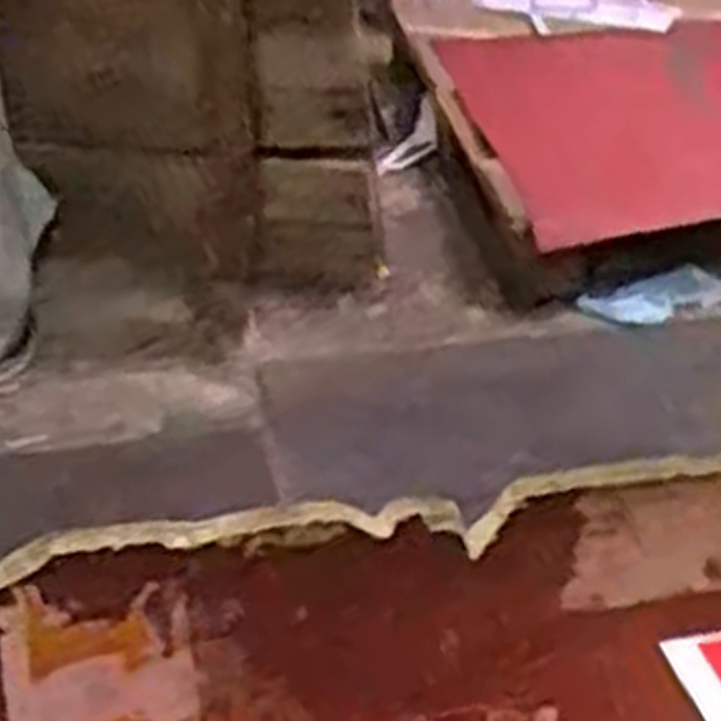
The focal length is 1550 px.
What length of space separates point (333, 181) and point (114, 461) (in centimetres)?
46.9

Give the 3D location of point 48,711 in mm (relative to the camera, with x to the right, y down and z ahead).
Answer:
(-167, 188, 832)

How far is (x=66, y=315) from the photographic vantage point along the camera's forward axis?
76.04 inches

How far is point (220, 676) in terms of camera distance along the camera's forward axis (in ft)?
2.781

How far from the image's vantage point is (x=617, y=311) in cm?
191.8

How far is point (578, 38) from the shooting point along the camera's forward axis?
8.178 feet

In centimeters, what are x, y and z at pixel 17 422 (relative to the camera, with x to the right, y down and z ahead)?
(-36.9, 6.6, 166.7)

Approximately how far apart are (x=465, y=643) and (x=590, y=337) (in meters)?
1.071

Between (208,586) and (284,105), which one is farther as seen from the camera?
(284,105)

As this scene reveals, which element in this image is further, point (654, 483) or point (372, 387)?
point (372, 387)

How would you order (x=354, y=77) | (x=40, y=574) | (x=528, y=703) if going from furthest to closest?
(x=354, y=77), (x=528, y=703), (x=40, y=574)

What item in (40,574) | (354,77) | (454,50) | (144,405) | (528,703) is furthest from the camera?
(454,50)

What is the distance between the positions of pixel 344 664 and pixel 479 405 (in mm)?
973

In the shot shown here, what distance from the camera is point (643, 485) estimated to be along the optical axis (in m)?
0.850

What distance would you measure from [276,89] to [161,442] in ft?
1.539

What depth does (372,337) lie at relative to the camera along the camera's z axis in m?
1.880

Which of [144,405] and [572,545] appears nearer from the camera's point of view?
[572,545]

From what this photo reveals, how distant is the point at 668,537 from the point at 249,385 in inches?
37.52

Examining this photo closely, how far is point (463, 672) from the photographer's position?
2.936 ft

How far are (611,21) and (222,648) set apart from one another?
73.68 inches

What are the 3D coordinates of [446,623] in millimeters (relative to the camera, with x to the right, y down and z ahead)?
(49, 148, 870)

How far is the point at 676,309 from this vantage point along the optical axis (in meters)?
1.923

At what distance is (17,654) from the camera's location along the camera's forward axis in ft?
2.652
